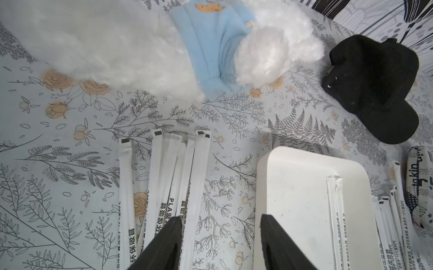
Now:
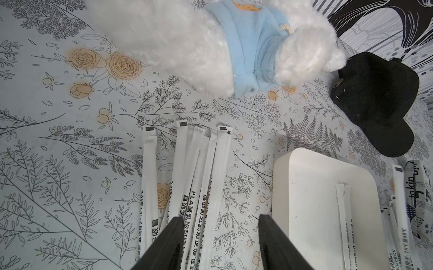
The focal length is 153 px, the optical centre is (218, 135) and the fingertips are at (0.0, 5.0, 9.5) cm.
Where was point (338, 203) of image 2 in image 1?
[329, 198]
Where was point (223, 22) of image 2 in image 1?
[181, 28]
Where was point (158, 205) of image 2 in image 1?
[136, 214]
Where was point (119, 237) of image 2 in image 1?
[101, 246]
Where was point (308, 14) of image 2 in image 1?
[277, 6]
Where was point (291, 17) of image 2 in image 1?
[258, 12]
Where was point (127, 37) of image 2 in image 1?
[66, 65]
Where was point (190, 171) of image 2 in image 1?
[167, 179]
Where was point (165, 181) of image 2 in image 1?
[143, 190]
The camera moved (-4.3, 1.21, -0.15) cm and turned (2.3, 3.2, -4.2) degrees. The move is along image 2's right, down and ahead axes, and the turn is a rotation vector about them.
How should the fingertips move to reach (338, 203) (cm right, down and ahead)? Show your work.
Match in image 1: (329, 198)
Lens distortion: small
Corrected for the turn = (329, 198) rotated by (-2.3, -3.2, 4.2) degrees = (313, 210)
Parallax in x = 313 - 338 = -25 px
Pixels from centre = 313 - 218 = 95 px
Depth = (focal length * move right - pixels from centre * move ahead) / parallax = (153 * (-4.3) - 95 * (-0.15)) / (-25) = (-657.9 - (-14.25)) / (-25) = -643.65 / (-25) = 25.7 cm
Right of the camera: about 20.1 cm
Down from the camera: about 10.8 cm
From the fingertips = (right, down, depth) - fingertips = (20.1, 10.8, 25.7) - (0.0, 5.0, 9.5) = (20.1, 5.8, 16.2) cm
Between the fingers? no
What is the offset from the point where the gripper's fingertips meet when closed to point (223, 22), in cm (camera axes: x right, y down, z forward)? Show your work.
Match in image 1: (181, 28)
Lens distortion: small
Corrected for the turn = (181, 28) rotated by (-2.3, -3.2, 4.2) degrees = (181, 33)
Parallax in x = 181 - 223 = -42 px
Pixels from centre = 181 - 218 = -37 px
Depth = (focal length * move right - pixels from centre * move ahead) / parallax = (153 * (-4.3) - (-37) * (-0.15)) / (-42) = (-657.9 - 5.55) / (-42) = -663.45 / (-42) = 15.8 cm
Right of the camera: about 0.4 cm
Down from the camera: about -11.0 cm
From the fingertips = (right, down, depth) - fingertips = (0.4, -11.0, 15.8) - (0.0, 5.0, 9.5) = (0.4, -16.0, 6.3) cm
Between the fingers? no
